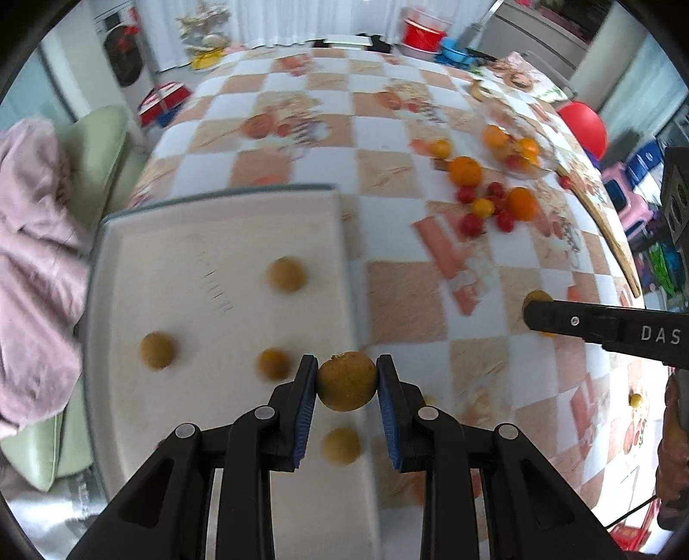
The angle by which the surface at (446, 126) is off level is 0 degrees.
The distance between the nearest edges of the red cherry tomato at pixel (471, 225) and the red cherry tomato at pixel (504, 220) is 2.8 cm.
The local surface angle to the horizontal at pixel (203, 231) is 3 degrees.
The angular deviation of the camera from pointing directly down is 21 degrees.
